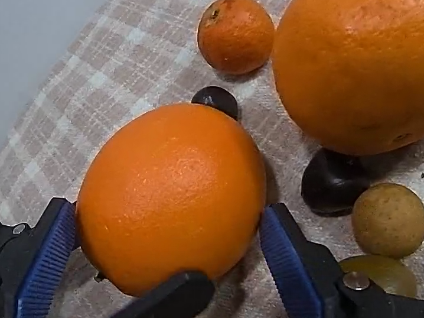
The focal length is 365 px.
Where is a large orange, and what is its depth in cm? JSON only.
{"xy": [172, 197], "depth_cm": 10.5}
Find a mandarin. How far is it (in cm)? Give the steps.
Location: (235, 31)
Edges: (207, 7), (265, 65)
Span in the image = √((265 − 207)² + (65 − 7)²) = 82 px
True span ≈ 3.9 cm
Depth = focal length × true span ÷ span in the image = 365 × 3.9 ÷ 82 = 17.4 cm
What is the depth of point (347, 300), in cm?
6.7
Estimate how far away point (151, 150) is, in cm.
11.4
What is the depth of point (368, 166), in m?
0.123
